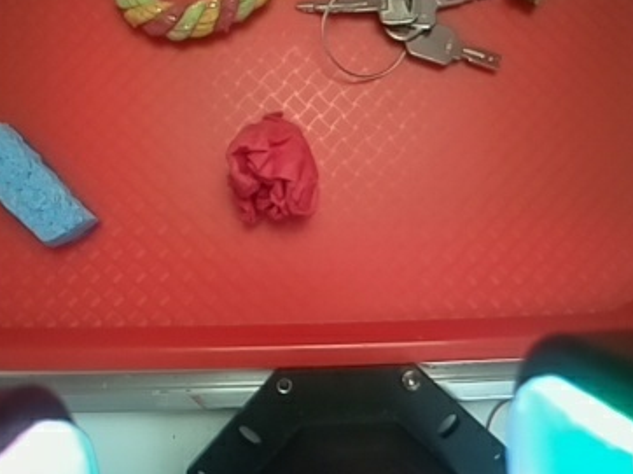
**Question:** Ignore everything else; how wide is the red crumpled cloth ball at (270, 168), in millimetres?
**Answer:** Looks like 38 mm.

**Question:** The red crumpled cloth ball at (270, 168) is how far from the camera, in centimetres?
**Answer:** 24.2 cm, roughly.

